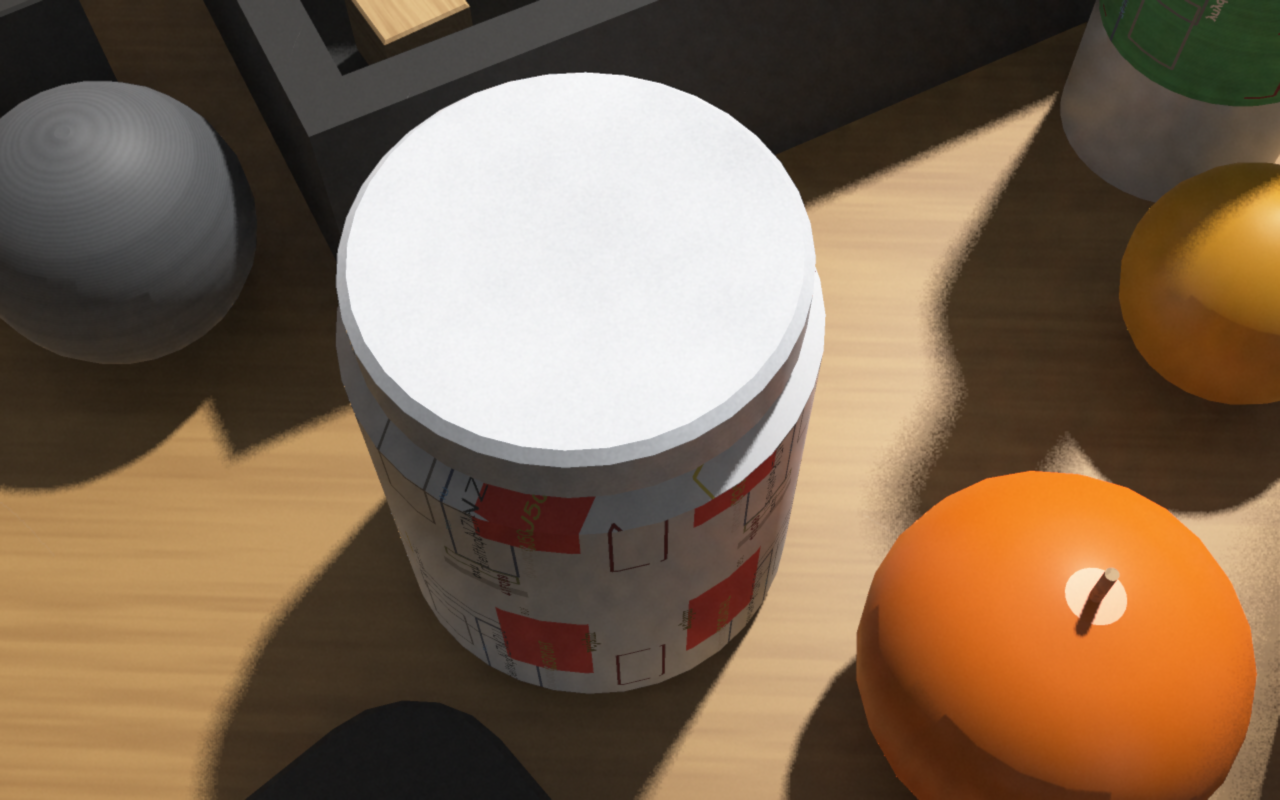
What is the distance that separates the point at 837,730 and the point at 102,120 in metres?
0.210

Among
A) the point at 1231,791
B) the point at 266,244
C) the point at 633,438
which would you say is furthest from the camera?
the point at 266,244

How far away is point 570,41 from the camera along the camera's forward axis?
12.40 inches

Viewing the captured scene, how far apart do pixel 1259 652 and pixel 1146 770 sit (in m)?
0.088

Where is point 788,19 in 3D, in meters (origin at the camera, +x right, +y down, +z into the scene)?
(0.036, -0.092, 0.346)

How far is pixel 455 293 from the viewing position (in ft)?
0.779

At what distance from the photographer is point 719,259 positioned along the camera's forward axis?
0.789ft

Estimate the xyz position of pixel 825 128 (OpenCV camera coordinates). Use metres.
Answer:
(0.051, -0.075, 0.393)

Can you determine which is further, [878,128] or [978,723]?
[878,128]

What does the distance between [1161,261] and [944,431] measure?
64 millimetres

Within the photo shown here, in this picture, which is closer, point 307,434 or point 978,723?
point 978,723

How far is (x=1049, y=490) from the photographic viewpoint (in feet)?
0.889

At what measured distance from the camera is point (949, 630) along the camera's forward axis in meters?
0.258

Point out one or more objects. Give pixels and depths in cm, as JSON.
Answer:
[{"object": "jar", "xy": [584, 371], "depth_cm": 23.0}]

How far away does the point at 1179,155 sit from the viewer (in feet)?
1.199

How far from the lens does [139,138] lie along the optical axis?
1.034 ft

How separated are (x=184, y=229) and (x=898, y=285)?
0.177 metres

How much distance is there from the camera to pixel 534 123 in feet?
0.838
